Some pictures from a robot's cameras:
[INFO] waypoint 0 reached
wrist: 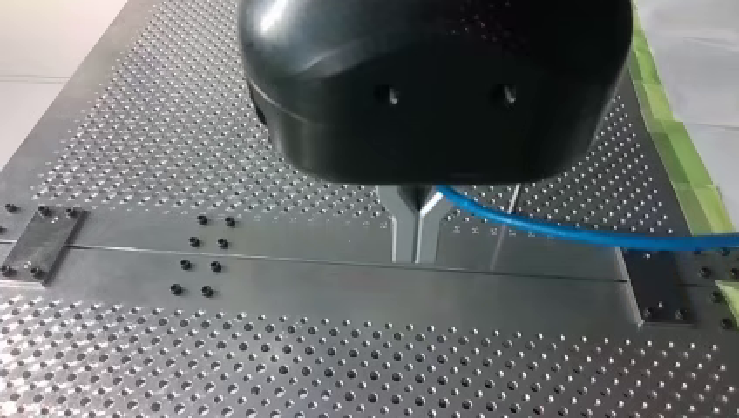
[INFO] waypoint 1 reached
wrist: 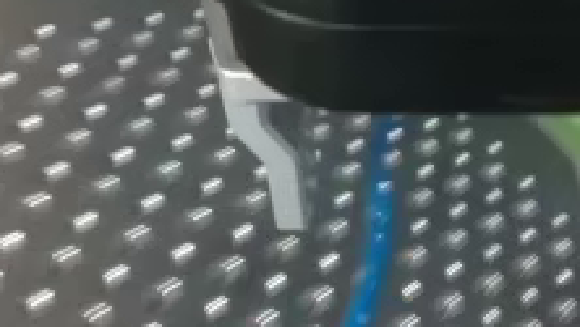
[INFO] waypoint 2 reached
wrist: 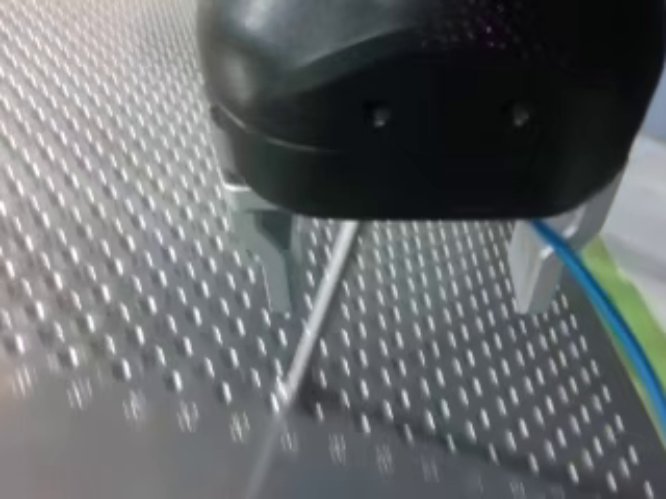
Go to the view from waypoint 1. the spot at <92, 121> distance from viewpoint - 26 centimeters
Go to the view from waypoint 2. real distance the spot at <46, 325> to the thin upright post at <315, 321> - 11 centimeters
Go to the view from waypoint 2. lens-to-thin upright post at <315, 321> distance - 25 centimeters
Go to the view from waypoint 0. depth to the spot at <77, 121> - 68 centimeters
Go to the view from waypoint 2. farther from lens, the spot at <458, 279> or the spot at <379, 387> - The spot at <458, 279>
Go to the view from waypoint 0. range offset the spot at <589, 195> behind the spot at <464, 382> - 14 centimeters
